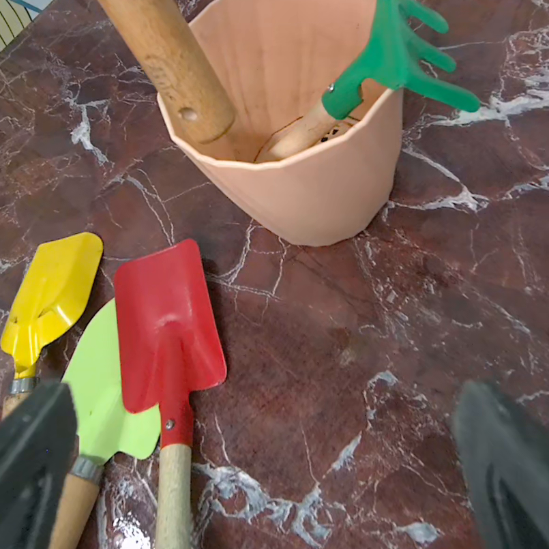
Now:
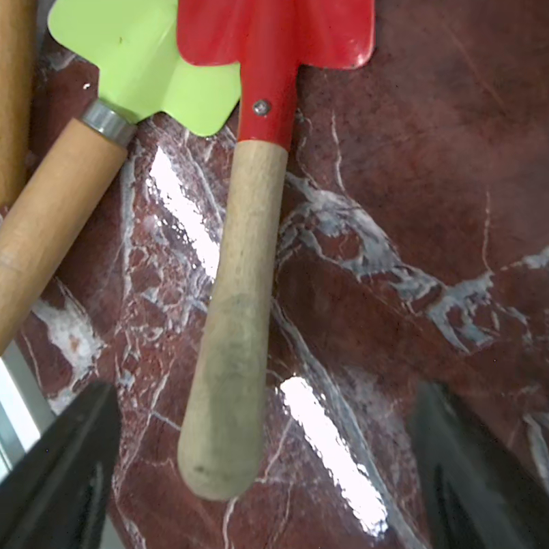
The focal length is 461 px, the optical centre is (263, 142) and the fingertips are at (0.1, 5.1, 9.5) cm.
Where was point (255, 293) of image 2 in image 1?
[177, 544]
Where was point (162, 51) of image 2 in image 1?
[115, 411]
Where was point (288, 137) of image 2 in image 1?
[190, 438]
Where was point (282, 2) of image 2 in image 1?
[175, 359]
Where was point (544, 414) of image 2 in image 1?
out of view
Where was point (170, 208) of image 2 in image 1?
[130, 521]
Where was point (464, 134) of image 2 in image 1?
[282, 400]
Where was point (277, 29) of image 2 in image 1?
[174, 376]
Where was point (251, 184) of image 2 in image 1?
[168, 473]
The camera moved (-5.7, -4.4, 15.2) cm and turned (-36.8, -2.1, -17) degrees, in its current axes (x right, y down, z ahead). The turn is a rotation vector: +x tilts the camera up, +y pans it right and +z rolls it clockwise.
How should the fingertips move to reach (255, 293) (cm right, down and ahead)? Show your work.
In image 1: (177, 544)
Lens distortion: small, but non-square pixels can throw off triangulation
Estimated depth ≈ 13.0 cm
Right of the camera ≈ -0.2 cm
Down from the camera ≈ 4.0 cm
From the fingertips = (right, down, depth) - fingertips = (-0.2, 4.0, 13.0) - (0.1, 5.1, 9.5) = (-0.3, -1.1, 3.5) cm
If I closed now, would that point be between the fingertips? no
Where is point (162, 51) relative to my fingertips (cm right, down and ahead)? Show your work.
In image 1: (115, 411)
Lens distortion: small, but non-square pixels can throw off triangulation
Estimated depth ≈ 16.9 cm
Right of the camera ≈ -3.7 cm
Down from the camera ≈ -3.1 cm
From the fingertips = (right, down, depth) - fingertips = (-3.7, -3.1, 16.9) - (0.1, 5.1, 9.5) = (-3.8, -8.2, 7.4) cm
If I closed now, would that point be between the fingertips? no
